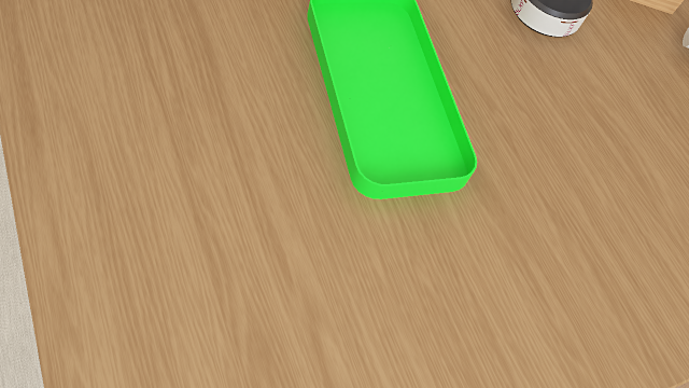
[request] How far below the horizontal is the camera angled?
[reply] 57 degrees
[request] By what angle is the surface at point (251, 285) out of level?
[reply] 0 degrees
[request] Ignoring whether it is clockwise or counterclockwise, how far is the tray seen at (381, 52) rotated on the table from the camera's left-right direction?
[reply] 77 degrees
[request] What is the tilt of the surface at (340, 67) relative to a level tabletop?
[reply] 0 degrees
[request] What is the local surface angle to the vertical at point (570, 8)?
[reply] 89 degrees
